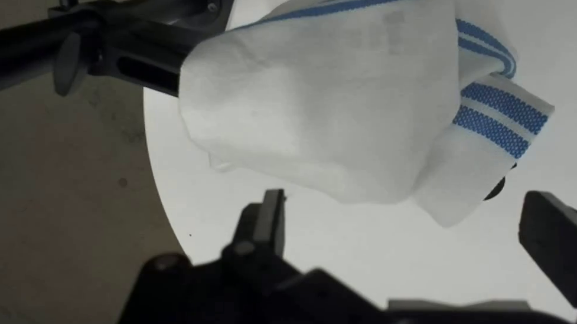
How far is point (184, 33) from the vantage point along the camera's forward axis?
0.984 feet

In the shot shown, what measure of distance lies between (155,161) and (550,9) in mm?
504

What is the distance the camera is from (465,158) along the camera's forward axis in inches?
8.91

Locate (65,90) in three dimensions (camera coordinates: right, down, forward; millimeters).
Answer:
(-123, -40, 249)

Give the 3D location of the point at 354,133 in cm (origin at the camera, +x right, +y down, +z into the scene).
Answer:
(3.6, -1.6, 23.0)

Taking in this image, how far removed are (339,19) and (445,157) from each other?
96mm

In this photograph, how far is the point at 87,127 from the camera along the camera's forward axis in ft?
5.305

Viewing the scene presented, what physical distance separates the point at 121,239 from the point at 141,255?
0.335 feet

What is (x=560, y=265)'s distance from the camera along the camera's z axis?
131mm

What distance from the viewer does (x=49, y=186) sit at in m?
1.783

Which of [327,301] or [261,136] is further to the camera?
[261,136]

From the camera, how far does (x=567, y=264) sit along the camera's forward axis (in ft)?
0.419

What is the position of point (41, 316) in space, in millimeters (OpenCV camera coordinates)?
(-1172, 736, 2168)

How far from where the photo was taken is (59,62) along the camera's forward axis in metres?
0.245

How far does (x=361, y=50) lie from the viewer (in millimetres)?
228

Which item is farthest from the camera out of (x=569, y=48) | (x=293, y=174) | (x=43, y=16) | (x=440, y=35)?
(x=43, y=16)

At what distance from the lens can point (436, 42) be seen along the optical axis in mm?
220

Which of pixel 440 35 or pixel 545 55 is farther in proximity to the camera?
pixel 545 55

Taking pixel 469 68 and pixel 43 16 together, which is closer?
pixel 469 68

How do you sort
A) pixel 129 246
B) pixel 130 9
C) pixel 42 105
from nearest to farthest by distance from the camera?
pixel 130 9
pixel 42 105
pixel 129 246

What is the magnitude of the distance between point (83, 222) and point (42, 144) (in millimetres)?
350

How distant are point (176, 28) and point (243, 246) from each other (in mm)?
232

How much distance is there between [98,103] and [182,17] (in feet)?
4.066
